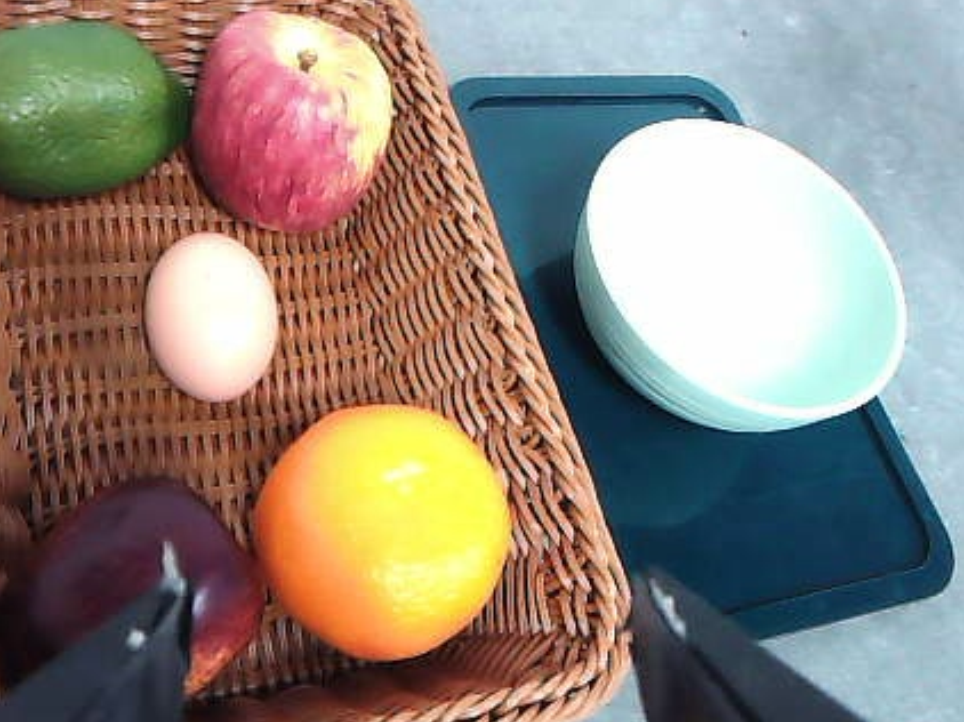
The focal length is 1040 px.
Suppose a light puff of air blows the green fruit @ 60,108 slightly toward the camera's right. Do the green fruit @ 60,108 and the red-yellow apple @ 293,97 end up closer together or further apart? Closer together.
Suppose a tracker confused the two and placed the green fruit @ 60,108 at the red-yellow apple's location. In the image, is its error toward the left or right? Right.
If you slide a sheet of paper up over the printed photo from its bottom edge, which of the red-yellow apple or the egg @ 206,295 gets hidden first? The egg.
